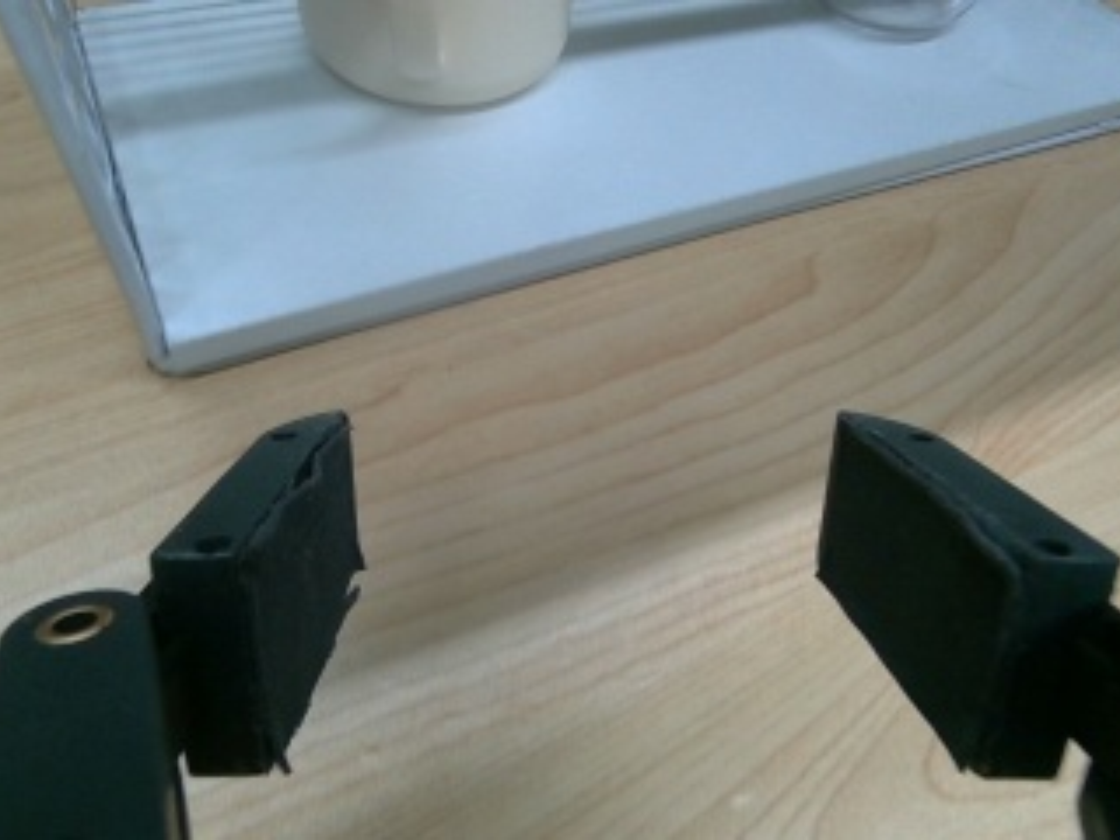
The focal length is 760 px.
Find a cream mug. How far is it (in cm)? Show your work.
Pixel: (442, 47)
Edge pixels: (316, 54), (561, 54)
Size in pixels = 561 − 316 = 245 px
True size ≈ 7.5 cm
Distance = focal length × true size / size in pixels = 760 × 7.5 / 245 = 23.3 cm
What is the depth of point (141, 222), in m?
0.194
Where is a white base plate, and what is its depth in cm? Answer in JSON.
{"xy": [614, 166], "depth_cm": 22.5}
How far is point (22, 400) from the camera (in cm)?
17.7
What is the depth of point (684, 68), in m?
0.259
